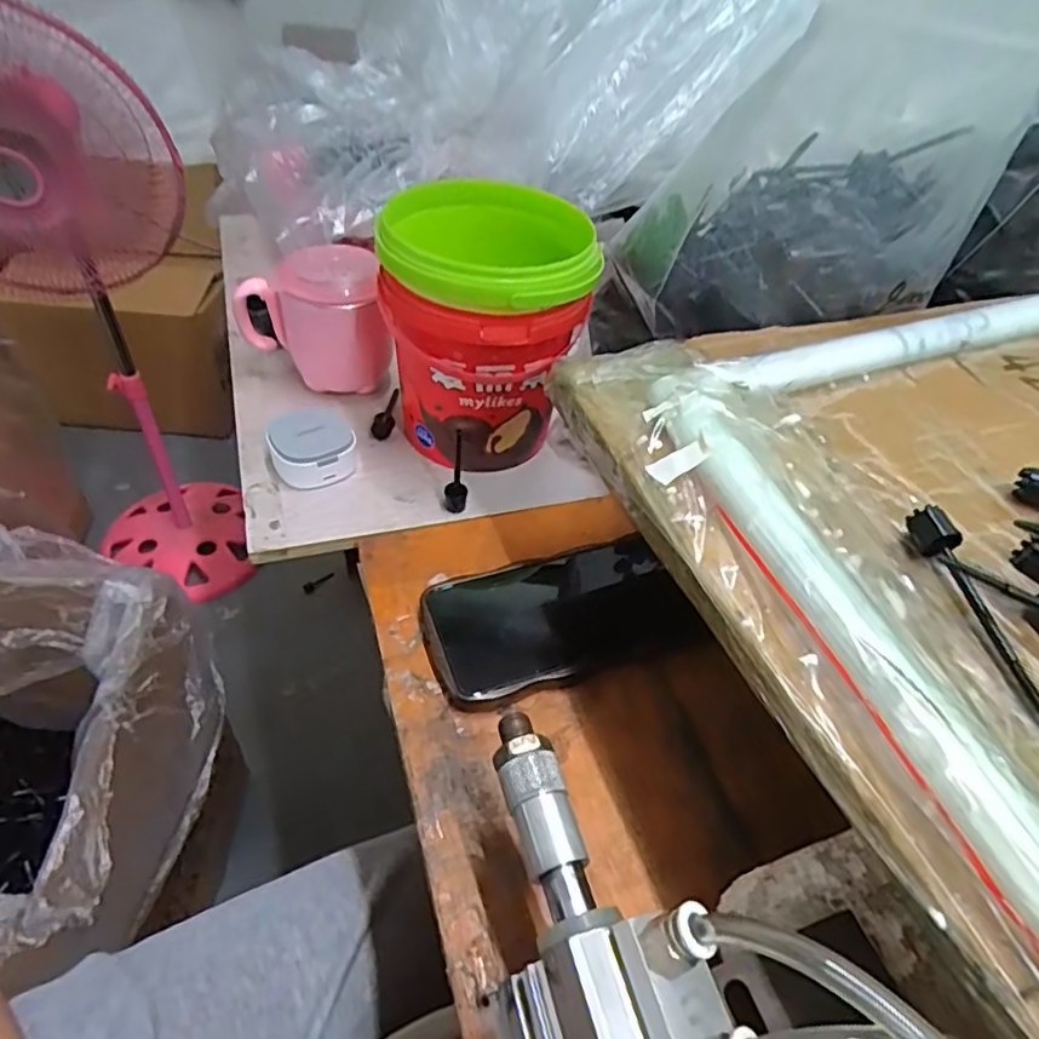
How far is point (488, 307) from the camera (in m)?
0.403
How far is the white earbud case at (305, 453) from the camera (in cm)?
46.9
